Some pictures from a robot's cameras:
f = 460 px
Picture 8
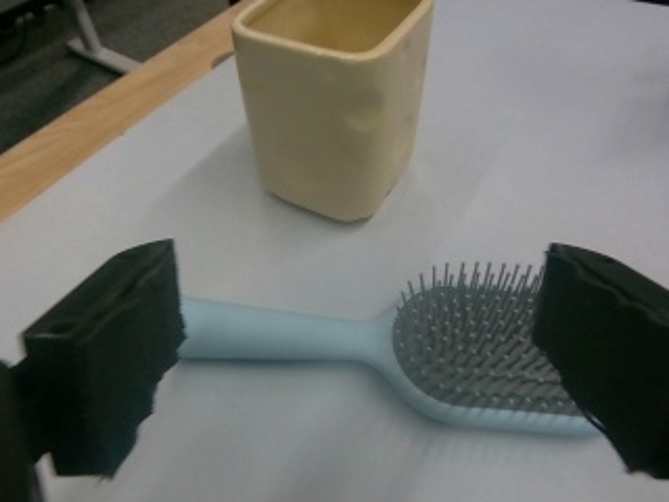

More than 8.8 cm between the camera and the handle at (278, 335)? yes
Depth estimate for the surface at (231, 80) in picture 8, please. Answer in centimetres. about 38.8 cm
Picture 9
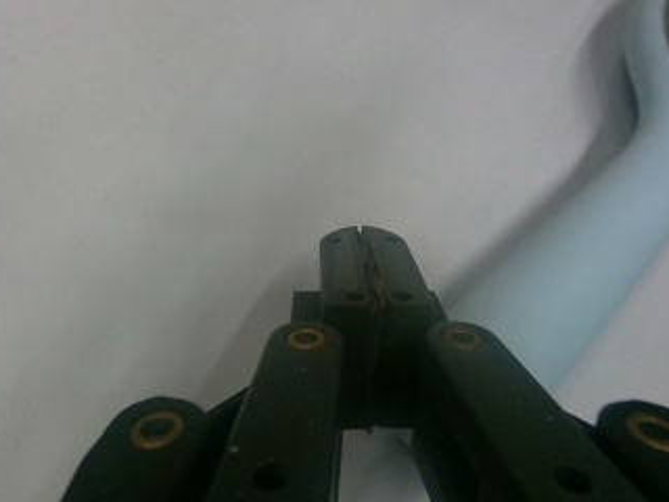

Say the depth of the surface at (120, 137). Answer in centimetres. about 14.1 cm
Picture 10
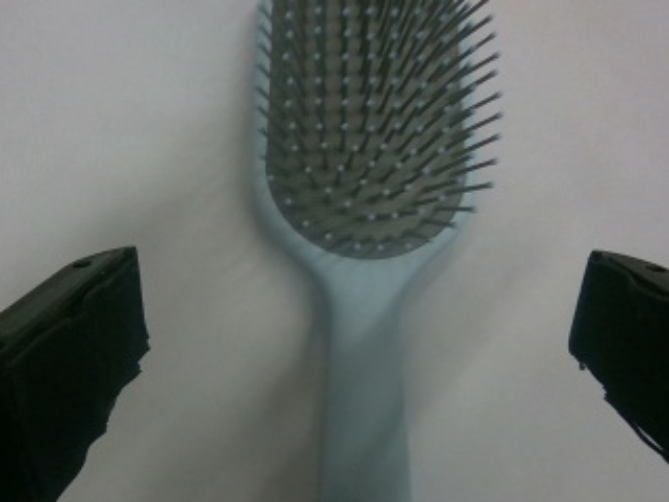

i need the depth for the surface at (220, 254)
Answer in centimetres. about 15.1 cm
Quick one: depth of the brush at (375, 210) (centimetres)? about 13.4 cm
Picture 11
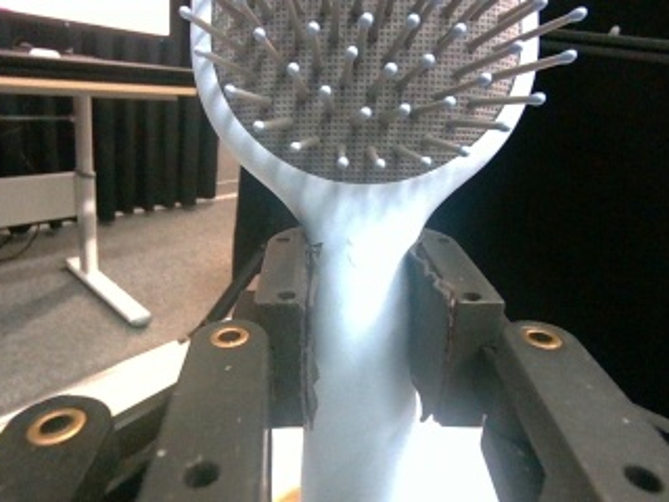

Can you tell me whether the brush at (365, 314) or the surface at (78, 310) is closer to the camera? the brush at (365, 314)
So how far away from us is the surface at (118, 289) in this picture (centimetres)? about 155.0 cm
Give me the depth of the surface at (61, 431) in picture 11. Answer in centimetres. about 5.6 cm
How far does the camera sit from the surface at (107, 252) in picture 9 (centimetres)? about 13.1 cm
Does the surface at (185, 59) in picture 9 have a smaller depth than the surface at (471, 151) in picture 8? yes
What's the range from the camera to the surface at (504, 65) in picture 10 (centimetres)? about 16.9 cm
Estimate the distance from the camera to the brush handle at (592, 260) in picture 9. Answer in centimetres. about 12.3 cm
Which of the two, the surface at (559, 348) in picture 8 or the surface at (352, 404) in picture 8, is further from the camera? the surface at (352, 404) in picture 8
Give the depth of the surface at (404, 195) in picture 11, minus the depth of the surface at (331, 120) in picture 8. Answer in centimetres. -13.0 cm
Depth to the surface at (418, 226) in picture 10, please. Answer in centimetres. about 13.4 cm
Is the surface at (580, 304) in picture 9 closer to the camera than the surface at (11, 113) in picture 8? yes
